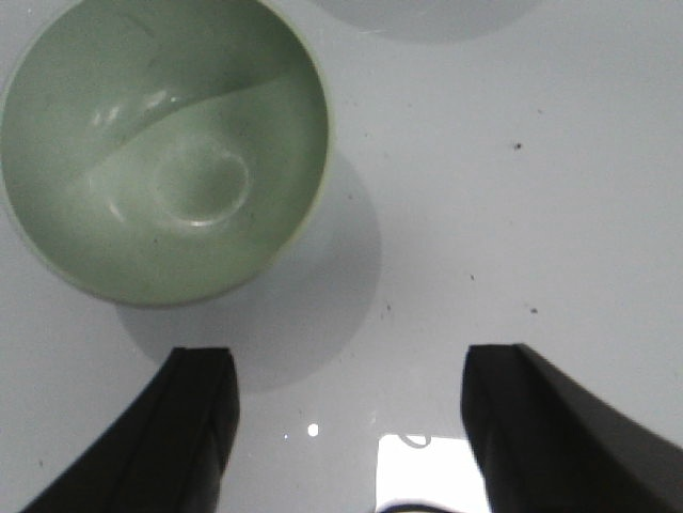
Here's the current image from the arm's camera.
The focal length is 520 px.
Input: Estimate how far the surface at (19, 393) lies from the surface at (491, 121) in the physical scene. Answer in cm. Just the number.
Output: 26.7
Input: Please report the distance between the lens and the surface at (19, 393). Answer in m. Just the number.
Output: 0.251
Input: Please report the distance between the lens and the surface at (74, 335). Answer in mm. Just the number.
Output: 255
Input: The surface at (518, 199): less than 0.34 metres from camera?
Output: yes
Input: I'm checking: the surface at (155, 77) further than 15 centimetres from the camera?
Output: yes
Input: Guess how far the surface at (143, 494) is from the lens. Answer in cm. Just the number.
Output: 7.5
